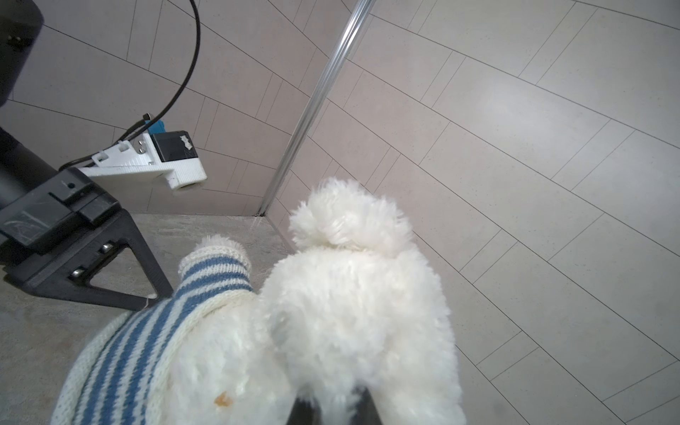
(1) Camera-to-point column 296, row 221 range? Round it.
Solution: 11 centimetres.
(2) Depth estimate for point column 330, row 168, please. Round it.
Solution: 79 centimetres.
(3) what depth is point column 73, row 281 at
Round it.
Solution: 16 centimetres.
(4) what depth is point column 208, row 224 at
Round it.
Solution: 71 centimetres.
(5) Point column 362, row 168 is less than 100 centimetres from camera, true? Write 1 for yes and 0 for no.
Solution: 1
